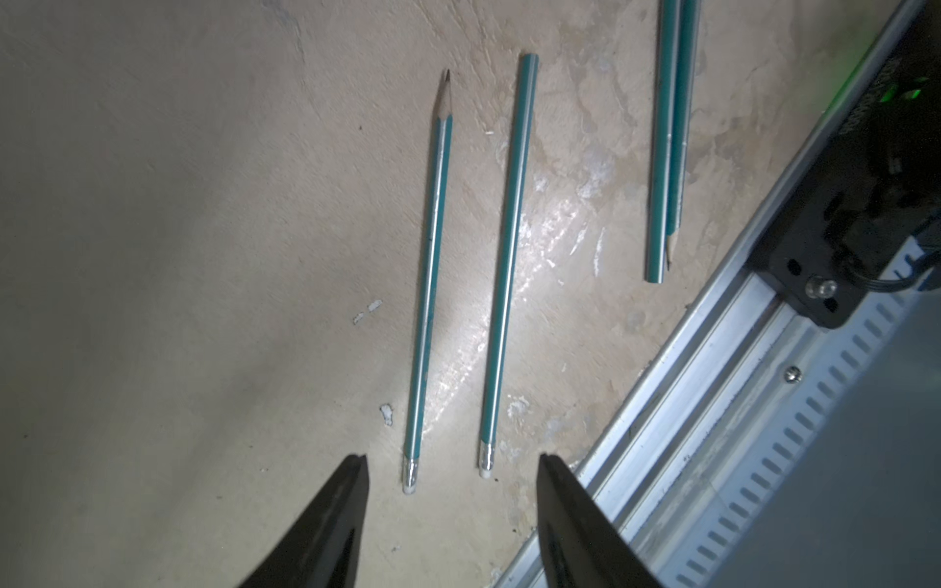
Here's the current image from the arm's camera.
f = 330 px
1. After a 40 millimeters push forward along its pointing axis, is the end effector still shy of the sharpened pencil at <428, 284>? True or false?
True.
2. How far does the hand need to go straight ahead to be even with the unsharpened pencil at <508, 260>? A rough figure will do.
3 inches forward.
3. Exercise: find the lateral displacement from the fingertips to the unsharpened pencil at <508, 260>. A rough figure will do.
I'd say 1 inch to the right.
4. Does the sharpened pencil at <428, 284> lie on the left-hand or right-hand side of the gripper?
From what I can see, left.
